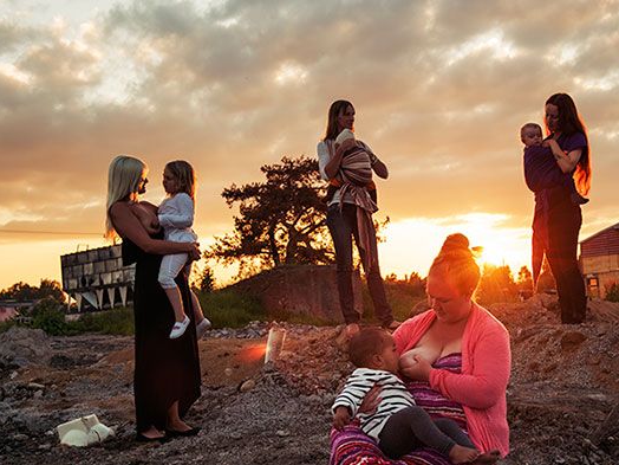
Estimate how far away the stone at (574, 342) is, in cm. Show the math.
Edges: (560, 340), (585, 340)
Actual size ≈ 28.1 cm
Size in pixels = 585 - 560 = 25 px
Focal length ≈ 760 px
Depth = focal length × actual size / size in pixels = 760 × 28.1 / 25 = 854.2 cm
